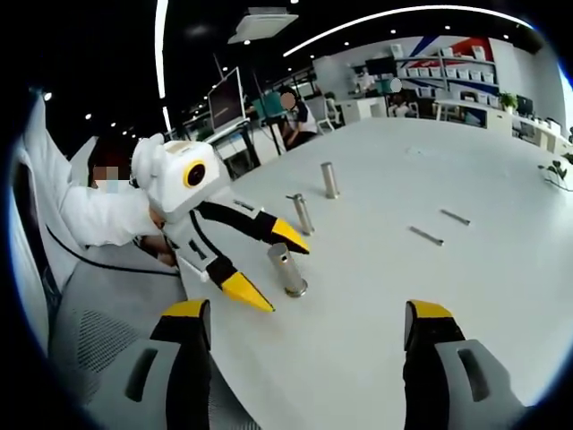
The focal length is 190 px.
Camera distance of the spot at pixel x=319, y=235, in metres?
0.272 metres.

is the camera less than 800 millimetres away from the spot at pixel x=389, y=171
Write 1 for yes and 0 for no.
1

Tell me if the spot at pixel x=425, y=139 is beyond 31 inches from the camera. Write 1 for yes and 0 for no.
0

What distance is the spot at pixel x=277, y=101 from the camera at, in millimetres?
1644 millimetres.

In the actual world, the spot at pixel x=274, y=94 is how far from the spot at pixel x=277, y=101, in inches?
3.3 inches.

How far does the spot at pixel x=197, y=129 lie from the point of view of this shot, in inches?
151.4 inches.

